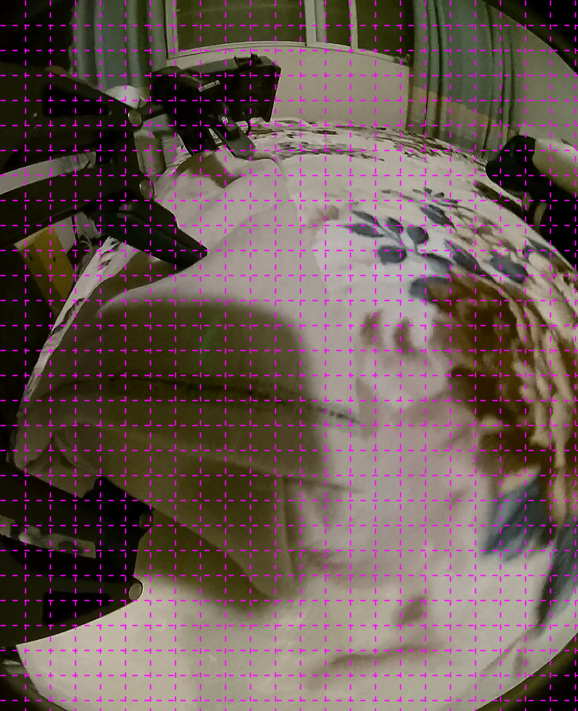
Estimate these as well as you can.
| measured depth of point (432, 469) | 3.0 inches |
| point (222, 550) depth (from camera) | 2.4 inches |
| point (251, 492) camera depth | 2.7 inches |
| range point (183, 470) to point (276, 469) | 1.0 inches |
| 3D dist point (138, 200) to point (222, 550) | 4.2 inches |
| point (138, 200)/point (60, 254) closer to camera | Point (138, 200) |
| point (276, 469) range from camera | 2.8 inches |
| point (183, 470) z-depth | 2.7 inches |
